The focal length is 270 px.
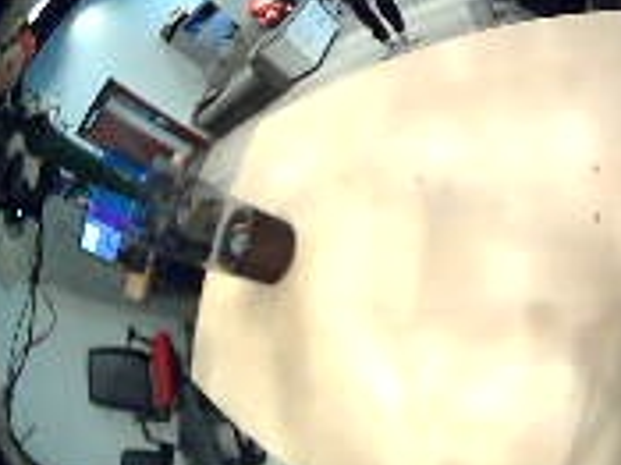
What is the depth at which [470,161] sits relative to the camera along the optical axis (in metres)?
0.274

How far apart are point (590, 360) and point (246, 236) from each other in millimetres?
439

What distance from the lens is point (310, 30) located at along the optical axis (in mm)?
2434

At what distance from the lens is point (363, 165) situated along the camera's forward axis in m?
0.415

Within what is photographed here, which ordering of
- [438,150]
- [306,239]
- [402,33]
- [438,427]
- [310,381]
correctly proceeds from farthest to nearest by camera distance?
[402,33] > [306,239] > [310,381] > [438,150] > [438,427]

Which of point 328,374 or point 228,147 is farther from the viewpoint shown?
point 228,147

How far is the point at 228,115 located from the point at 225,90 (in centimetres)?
33.0

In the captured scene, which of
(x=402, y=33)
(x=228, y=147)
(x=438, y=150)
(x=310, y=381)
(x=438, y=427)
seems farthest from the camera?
(x=228, y=147)

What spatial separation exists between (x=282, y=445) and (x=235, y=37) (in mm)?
4079

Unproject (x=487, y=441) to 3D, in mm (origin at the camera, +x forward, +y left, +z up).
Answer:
(169, -142, -204)

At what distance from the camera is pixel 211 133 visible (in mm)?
4006

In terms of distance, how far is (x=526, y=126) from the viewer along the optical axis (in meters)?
0.227

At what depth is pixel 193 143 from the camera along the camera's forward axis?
4.159m

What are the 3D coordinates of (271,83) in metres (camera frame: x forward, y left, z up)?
(2.868, 0.538, 1.611)

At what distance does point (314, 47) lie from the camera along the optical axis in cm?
248.4

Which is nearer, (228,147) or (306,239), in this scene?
(306,239)

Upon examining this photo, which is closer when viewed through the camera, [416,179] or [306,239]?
[416,179]

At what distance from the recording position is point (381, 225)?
34.6 cm

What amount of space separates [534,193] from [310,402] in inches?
15.52

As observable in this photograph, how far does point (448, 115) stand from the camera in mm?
322

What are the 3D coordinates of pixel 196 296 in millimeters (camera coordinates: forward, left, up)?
(2320, 989, -519)

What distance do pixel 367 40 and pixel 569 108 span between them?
2.549m

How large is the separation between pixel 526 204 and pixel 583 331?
0.467 feet
